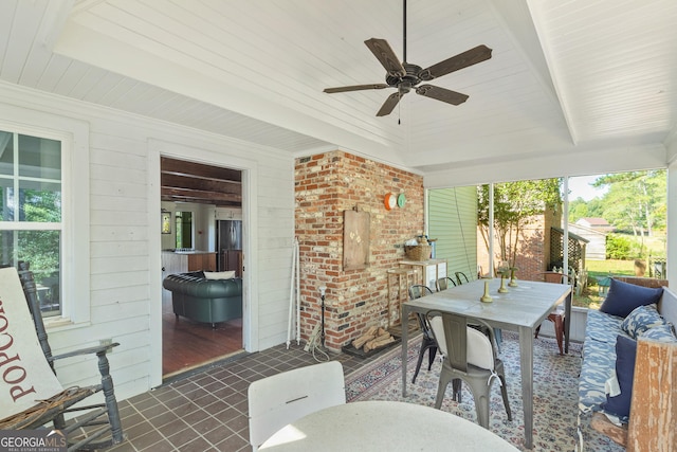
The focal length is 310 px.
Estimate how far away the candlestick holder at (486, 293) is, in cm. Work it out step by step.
Endpoints: (486, 280), (486, 303)
True span ~ 20.7 cm
Apparent span = 303 - 280 = 23 px
Depth = focal length * true span / apparent span = 310 * 20.7 / 23 = 279.0 cm
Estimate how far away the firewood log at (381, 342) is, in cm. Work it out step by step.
Endpoints: (363, 348), (393, 337)
True span ~ 39.9 cm
Apparent span = sqrt((393 - 363)**2 + (348 - 337)**2) = 32 px
Depth = focal length * true span / apparent span = 310 * 39.9 / 32 = 386.5 cm
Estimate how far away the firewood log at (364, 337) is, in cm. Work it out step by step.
Endpoints: (353, 346), (378, 327)
True span ~ 39.6 cm
Apparent span = sqrt((378 - 353)**2 + (346 - 327)**2) = 31 px
Depth = focal length * true span / apparent span = 310 * 39.6 / 31 = 396.0 cm
